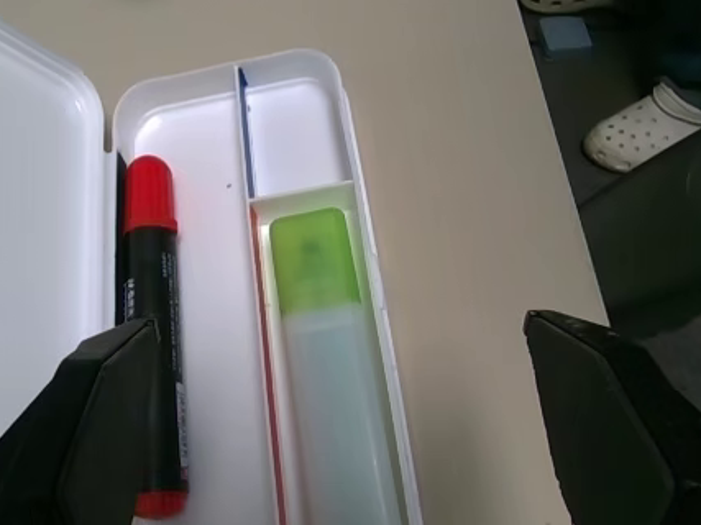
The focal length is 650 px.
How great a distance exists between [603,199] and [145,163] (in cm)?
29.2

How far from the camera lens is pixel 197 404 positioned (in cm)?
19.9

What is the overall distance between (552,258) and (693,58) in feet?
2.830

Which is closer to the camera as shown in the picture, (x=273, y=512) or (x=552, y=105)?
(x=273, y=512)

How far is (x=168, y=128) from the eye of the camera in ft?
0.808

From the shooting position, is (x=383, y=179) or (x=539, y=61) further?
(x=539, y=61)

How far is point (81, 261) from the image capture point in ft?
0.693

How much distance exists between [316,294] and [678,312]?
10.63 inches

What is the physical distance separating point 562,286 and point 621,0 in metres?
1.047

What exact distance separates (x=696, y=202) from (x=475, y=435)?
24.1cm

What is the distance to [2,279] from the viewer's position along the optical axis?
179 millimetres

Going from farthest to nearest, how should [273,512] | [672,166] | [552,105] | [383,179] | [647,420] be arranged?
[552,105] → [672,166] → [383,179] → [273,512] → [647,420]

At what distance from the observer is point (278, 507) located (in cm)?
18.5

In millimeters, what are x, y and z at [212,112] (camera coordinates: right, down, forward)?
(-53, -57, 250)

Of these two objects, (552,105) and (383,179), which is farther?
(552,105)

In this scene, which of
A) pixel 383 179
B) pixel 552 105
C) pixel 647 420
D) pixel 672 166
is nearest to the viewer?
pixel 647 420

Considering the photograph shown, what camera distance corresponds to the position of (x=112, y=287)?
212mm

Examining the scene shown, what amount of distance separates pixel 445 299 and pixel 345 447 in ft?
0.192

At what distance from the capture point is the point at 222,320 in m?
0.211

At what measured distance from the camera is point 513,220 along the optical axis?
0.228m

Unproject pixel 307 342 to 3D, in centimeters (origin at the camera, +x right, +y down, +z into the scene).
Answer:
(-1.4, 2.6, 20.8)

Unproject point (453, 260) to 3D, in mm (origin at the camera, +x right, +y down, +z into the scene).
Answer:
(34, -1, 222)

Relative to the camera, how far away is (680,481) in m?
0.078
